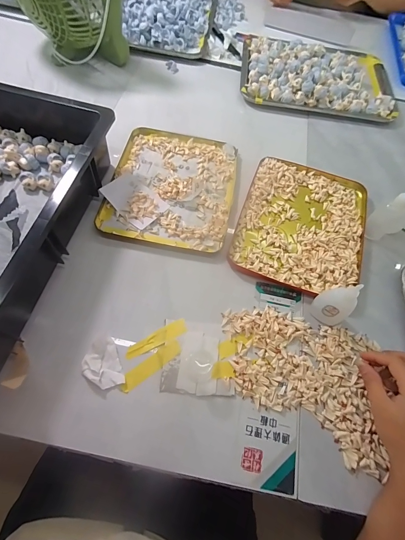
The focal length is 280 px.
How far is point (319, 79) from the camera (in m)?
0.616
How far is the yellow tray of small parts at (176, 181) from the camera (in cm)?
47.7
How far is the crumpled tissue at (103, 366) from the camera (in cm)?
34.0
